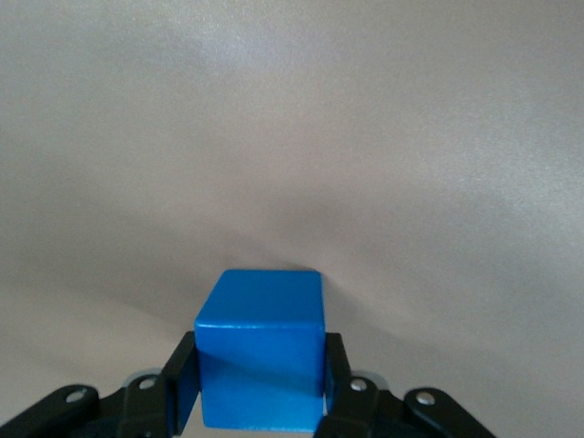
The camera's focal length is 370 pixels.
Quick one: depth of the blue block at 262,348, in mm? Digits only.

137

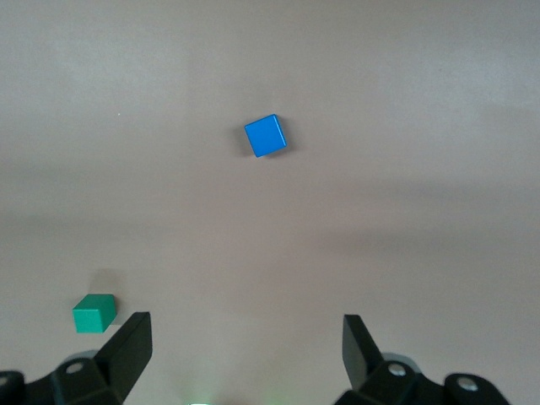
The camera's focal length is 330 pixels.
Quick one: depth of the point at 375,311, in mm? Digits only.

609

